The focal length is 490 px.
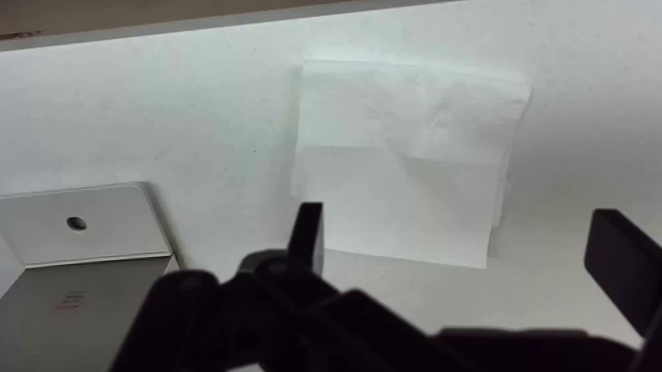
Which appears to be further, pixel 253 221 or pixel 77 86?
pixel 253 221

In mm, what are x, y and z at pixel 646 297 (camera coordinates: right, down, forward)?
(83, 29, 125)

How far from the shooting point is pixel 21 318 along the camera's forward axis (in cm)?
53.1

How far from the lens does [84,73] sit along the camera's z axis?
0.489 metres

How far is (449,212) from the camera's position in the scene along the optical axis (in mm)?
533

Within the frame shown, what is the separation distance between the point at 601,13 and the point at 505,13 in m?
0.084

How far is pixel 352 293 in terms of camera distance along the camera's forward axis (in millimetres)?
99

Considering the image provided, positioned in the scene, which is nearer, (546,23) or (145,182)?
(546,23)

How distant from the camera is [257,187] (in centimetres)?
54.9

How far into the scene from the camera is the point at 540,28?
1.402ft

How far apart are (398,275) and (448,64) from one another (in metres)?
0.270

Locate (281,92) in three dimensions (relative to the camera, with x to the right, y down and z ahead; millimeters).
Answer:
(-48, -92, 484)

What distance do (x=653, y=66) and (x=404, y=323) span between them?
471mm

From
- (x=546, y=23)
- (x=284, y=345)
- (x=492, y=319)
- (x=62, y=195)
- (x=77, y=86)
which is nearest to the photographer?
(x=284, y=345)

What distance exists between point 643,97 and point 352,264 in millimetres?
359

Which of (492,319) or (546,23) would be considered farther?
(492,319)

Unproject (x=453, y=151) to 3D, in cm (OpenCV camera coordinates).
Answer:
(12.5, -3.5, 49.5)

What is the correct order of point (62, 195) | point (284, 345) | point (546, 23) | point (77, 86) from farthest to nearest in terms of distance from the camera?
point (62, 195)
point (77, 86)
point (546, 23)
point (284, 345)

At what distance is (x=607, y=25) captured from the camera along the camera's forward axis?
16.55 inches

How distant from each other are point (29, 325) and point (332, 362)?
53.0 centimetres

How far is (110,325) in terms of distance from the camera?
0.505m

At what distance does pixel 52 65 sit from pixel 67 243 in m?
0.208

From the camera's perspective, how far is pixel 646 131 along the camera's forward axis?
0.473 meters
